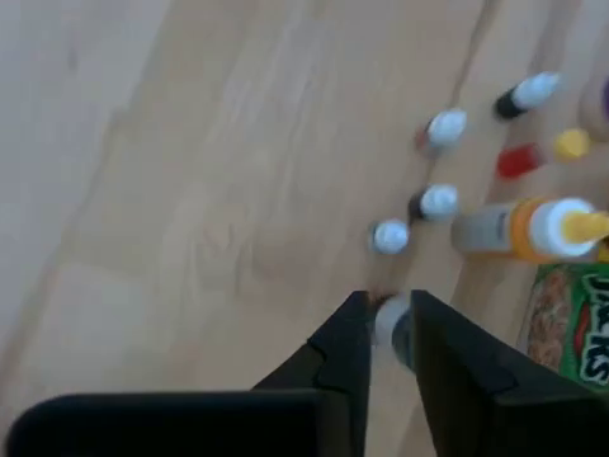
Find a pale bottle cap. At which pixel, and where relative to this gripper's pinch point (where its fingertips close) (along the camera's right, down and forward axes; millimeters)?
[390, 321], offset (29, 35, 129)

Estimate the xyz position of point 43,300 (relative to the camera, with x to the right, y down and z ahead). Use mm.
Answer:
(-146, 41, 247)

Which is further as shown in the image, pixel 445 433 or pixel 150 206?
pixel 150 206

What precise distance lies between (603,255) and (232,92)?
274 millimetres

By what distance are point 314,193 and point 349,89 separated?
0.235ft

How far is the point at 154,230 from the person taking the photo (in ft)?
0.830

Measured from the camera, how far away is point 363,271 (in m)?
0.262

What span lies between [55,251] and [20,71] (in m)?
0.104

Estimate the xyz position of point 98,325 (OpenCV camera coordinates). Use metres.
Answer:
(-0.118, 0.056, 0.249)

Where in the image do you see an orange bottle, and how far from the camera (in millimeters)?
[536, 229], 184 millimeters

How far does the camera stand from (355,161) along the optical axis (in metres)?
0.263

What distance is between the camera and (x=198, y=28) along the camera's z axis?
10.17 inches

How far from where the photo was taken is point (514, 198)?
0.271 meters

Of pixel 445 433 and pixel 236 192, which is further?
pixel 236 192

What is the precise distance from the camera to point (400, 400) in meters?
0.261

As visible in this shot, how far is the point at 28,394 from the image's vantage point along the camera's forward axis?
24.5 centimetres

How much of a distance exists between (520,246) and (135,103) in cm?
23.1

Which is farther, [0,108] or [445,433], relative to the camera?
[0,108]

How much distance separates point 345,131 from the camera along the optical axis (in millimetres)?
264
